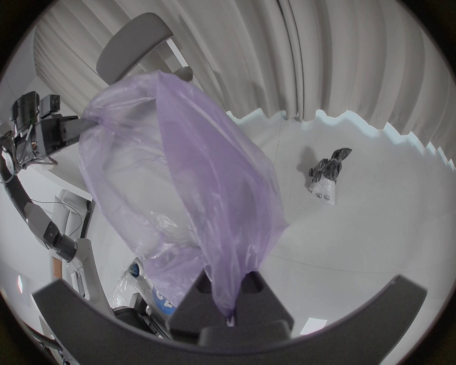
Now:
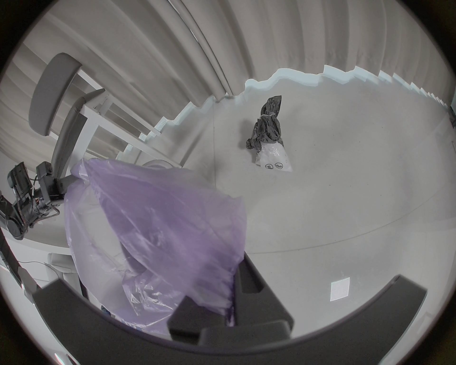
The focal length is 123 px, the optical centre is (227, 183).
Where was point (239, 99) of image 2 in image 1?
[307, 125]
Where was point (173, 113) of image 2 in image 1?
[242, 113]
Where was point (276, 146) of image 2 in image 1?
[331, 183]
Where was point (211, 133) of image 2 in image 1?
[274, 146]
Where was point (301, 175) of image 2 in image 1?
[338, 211]
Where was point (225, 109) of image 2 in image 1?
[291, 129]
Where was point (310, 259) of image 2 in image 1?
[322, 277]
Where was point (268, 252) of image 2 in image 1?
[294, 261]
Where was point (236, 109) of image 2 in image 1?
[302, 133]
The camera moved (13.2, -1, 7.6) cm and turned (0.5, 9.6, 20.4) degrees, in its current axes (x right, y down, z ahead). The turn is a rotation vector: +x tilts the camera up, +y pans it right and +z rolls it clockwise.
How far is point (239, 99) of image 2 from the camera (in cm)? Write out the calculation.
In image 1: (307, 125)
Lens distortion: too large to triangulate
Estimated depth ≈ 52.4 cm
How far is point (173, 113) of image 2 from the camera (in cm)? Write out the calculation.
In image 1: (242, 113)
Lens distortion: too large to triangulate
Estimated depth ≈ 61.1 cm
